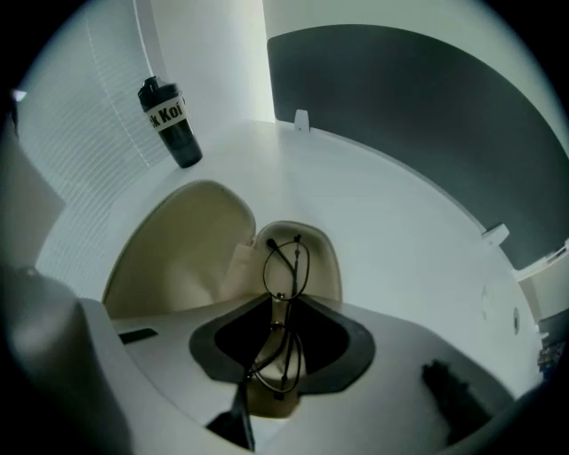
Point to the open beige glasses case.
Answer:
(325, 267)

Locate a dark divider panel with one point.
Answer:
(400,107)

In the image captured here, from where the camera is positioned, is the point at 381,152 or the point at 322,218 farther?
the point at 381,152

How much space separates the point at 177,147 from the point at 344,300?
41.6cm

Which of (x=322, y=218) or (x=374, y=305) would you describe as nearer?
(x=374, y=305)

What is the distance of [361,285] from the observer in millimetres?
119

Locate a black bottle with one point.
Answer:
(172, 120)

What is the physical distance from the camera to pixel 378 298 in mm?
110

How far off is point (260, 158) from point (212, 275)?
0.237 metres

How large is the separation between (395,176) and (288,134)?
0.932ft

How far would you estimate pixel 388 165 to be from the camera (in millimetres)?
232

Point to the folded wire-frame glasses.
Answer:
(286, 267)

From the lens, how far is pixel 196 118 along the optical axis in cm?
37.3

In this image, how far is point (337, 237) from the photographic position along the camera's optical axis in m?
0.151

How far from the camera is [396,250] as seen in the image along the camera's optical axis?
0.444 ft

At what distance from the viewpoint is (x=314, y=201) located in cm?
18.4

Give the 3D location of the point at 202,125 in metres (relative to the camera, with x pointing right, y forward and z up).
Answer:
(-0.332, 0.406, 0.400)

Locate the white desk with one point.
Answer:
[400, 232]

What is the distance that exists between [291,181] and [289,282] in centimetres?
15.3

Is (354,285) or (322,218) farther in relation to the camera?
(322,218)

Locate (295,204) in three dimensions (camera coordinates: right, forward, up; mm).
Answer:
(13, 182, 30)

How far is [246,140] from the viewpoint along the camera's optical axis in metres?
0.326
